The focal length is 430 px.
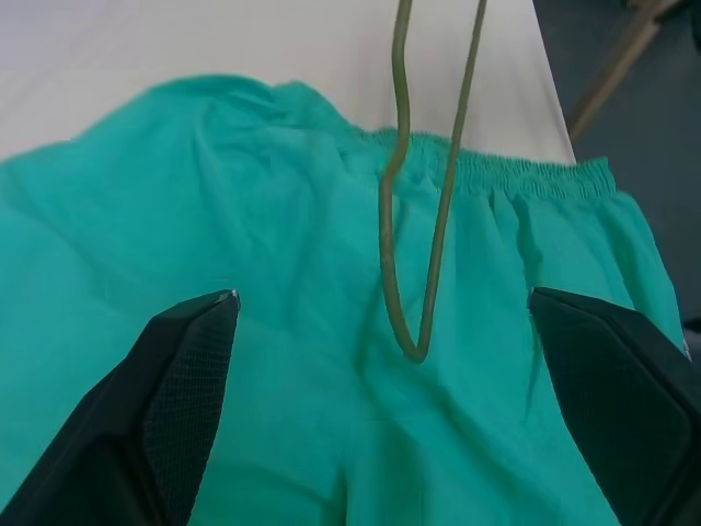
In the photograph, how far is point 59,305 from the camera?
6.80 inches

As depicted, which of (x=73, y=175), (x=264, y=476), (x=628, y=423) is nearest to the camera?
(x=628, y=423)

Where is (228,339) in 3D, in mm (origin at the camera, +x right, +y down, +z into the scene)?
(-28, 17, 98)

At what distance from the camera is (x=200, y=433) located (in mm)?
79

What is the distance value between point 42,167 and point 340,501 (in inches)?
7.93

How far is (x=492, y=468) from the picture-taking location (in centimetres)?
15.6

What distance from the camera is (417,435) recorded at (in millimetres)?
161

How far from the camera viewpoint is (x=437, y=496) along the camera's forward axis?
0.144m

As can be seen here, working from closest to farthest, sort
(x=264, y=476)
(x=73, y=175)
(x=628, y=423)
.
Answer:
(x=628, y=423) → (x=264, y=476) → (x=73, y=175)

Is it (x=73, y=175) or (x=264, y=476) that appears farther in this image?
(x=73, y=175)

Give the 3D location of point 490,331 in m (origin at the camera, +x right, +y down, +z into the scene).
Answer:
(0.065, 0.031, 0.201)

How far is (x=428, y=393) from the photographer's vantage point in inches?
6.72

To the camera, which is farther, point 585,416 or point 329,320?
point 329,320

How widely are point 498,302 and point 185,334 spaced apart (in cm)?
17.2

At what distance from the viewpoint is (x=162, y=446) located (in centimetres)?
6.4

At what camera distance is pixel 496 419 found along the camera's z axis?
168 mm

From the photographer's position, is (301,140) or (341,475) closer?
(341,475)

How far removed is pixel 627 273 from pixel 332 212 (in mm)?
181

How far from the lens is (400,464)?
15.2 cm

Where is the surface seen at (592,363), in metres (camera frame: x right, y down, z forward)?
(0.044, 0.018, 0.079)

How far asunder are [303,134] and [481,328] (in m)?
0.140

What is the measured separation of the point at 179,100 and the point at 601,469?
0.891ft

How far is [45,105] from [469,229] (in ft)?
0.878
